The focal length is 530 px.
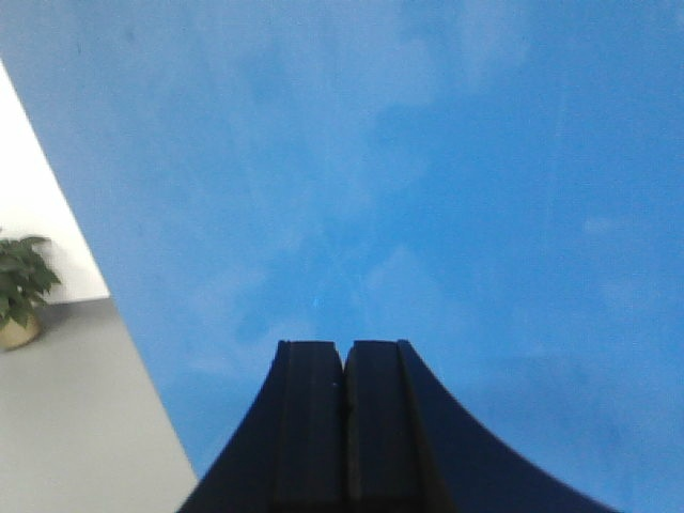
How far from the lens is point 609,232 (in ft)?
0.742

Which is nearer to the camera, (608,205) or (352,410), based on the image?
(352,410)

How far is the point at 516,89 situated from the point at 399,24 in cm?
5.8

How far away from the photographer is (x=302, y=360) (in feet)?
0.335

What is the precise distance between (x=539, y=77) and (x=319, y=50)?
0.095 m

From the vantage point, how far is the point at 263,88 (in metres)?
0.238

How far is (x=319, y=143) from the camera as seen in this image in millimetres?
238

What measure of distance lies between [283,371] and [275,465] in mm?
24

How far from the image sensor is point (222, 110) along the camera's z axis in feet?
0.778

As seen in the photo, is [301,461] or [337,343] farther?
[337,343]

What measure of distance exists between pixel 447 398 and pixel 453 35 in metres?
0.179

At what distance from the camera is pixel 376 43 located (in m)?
0.231

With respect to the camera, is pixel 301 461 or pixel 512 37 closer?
pixel 301 461

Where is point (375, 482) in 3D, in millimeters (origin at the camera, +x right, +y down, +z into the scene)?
(5, 34, 74)

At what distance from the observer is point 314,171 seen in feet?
0.776

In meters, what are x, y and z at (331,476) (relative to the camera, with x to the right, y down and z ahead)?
(-0.001, 0.033, 0.075)

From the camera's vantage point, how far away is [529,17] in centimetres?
21.7

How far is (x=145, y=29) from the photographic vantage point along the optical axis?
23.2 cm

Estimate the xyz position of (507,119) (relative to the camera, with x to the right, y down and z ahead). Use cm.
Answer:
(7.2, -5.3, 23.2)

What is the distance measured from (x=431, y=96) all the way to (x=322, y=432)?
184 millimetres
